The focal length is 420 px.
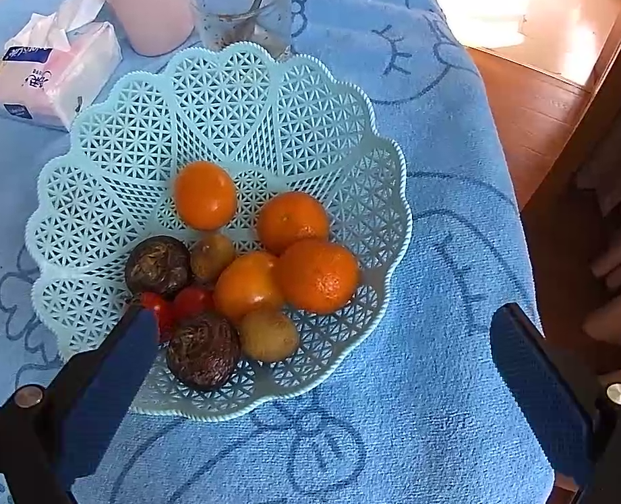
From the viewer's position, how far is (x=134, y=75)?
0.764ft

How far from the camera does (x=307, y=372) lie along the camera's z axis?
17.9 cm

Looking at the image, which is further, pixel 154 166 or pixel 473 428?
pixel 154 166

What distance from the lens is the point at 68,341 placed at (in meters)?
0.19

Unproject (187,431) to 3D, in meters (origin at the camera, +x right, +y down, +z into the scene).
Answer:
(-0.069, 0.103, 0.212)

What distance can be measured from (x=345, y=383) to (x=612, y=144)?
3.157 ft

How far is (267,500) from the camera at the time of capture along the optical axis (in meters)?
0.19

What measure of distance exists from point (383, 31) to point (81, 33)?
25.6 centimetres

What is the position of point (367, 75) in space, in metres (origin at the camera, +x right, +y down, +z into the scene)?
(0.041, -0.128, 0.281)

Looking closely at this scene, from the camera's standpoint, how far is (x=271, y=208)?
22.3 cm

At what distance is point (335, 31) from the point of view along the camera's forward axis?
30.1 centimetres

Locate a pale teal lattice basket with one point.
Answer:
[224,102]

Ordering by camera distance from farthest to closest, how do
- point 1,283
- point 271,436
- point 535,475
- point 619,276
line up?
point 619,276
point 1,283
point 271,436
point 535,475

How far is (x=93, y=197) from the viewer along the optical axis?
242 millimetres

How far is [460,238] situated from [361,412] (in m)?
0.10

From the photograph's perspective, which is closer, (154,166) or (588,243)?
(154,166)

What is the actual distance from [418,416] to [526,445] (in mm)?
58

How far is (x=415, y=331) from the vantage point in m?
0.21
